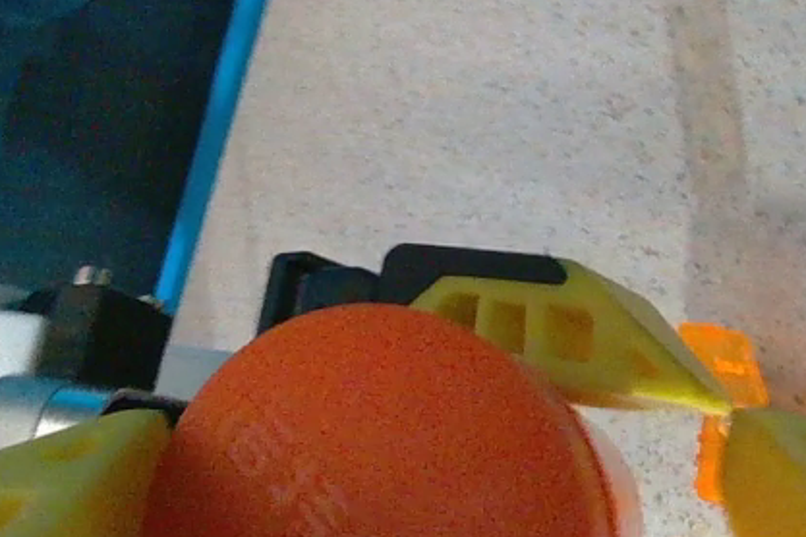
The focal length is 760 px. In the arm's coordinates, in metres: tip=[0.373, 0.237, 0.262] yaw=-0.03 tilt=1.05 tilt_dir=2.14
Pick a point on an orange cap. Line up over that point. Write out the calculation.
Orange cap: pixel (377, 470)
Spot straight below the gripper: (449, 448)
Error right in the picture ≈ 0.006 m, after correcting for the viewing angle (in raw pixels, the point is left of the landing spot)
Error up in the picture ≈ -0.002 m
Picture right, in the arm's axes = (cos(yaw), sin(yaw)) = (cos(-0.03), sin(-0.03)) = (1.000, -0.030)
Picture up, in the arm's axes = (-sin(yaw), cos(yaw)) = (0.030, 1.000)
Move = error right × picture right + error up × picture up = 0.006 × (1.000, -0.030) + (-0.002) × (0.030, 1.000) = (0.006, -0.002) m
Target = tip + move = (0.373, 0.237) + (0.006, -0.002) = (0.379, 0.235) m
Distance to move = √(0.006² + (-0.002)²) = 0.006 m
Already lined up (within 0.02 m)? 0.006 < 0.02, so yes
